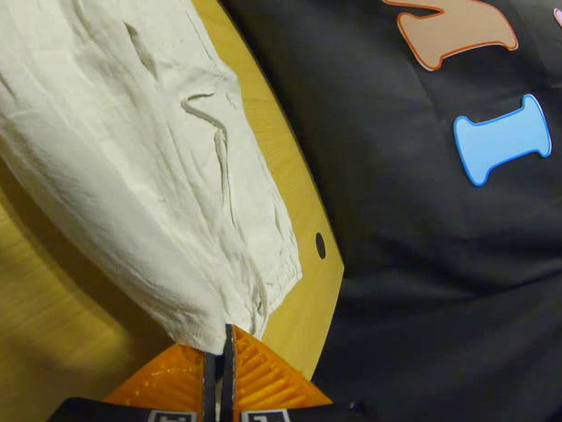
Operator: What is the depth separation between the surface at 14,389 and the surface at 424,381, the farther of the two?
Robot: ~56.9 centimeters
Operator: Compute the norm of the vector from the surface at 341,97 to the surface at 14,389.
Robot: ~67.8 centimeters
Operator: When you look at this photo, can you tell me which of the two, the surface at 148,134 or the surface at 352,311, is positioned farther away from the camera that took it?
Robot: the surface at 352,311
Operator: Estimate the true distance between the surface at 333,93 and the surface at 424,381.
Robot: ~88.5 centimeters
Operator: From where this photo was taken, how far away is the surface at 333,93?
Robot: ~57.9 centimeters
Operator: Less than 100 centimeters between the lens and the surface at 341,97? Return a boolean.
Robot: true
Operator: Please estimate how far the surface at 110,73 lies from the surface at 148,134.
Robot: ~6.3 centimeters
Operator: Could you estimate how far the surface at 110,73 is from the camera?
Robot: ~16.8 centimeters
